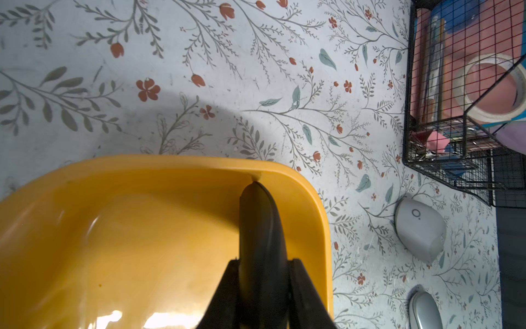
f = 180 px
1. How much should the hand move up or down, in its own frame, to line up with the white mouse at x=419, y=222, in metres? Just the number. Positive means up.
-0.098
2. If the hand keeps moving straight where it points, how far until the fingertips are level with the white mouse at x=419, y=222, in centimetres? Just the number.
13.5
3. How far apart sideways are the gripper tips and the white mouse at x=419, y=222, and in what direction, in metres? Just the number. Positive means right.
0.222
